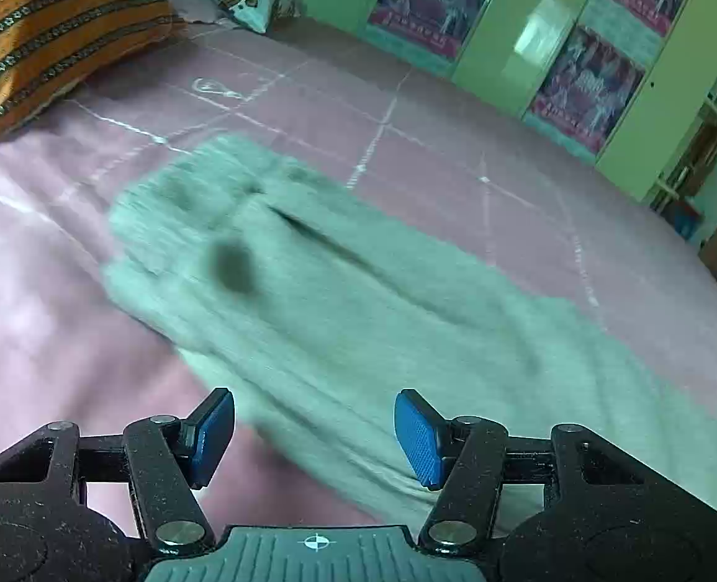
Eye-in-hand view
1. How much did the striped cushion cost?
I can't tell its price from the photo.
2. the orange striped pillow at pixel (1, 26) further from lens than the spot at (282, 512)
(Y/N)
Y
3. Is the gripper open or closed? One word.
Open
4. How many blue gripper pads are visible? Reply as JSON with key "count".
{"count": 2}
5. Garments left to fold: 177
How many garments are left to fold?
There are 177 garments left to fold.
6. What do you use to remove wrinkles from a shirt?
An iron or a steamer
